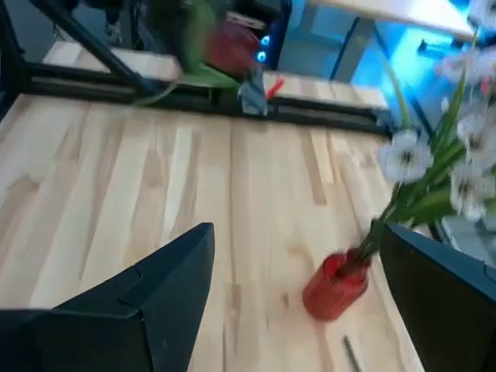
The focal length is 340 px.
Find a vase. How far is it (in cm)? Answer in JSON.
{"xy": [332, 290], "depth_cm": 39.1}
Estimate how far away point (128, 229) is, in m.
0.466
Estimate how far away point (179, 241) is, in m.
0.089
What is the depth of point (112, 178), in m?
0.515
